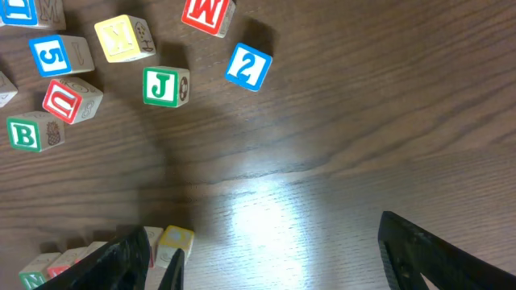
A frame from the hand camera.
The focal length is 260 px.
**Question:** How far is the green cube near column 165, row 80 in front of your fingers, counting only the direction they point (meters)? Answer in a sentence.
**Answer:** Ignoring sideways offset, the green cube near column 165, row 80 is ahead of the fingertips along the gripper's pointing direction by 0.143 meters.

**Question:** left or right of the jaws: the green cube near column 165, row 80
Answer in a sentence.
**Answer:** To grasp the green cube near column 165, row 80, the jaws have to slide left.

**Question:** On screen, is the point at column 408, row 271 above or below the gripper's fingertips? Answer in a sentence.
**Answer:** In the picture, the point at column 408, row 271 is below the gripper's fingertips.

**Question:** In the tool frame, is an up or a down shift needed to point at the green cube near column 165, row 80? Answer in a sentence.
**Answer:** In gripper coordinates, the vertical direction toward the green cube near column 165, row 80 is up.

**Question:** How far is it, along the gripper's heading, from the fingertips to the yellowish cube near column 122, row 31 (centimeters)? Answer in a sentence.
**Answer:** Only counting the approach direction, the yellowish cube near column 122, row 31 is forward of the fingertip plane by 15.0 centimeters.

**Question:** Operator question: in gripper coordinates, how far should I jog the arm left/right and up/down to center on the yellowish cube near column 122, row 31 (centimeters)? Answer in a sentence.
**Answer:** The in-plane displacement from the gripper axis to the yellowish cube near column 122, row 31 amounts to 10.5 centimeters to the left and 6.6 centimeters up.

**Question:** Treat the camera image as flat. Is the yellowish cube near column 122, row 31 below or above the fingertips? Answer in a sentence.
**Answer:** The yellowish cube near column 122, row 31 appears above the fingertips in the camera image.

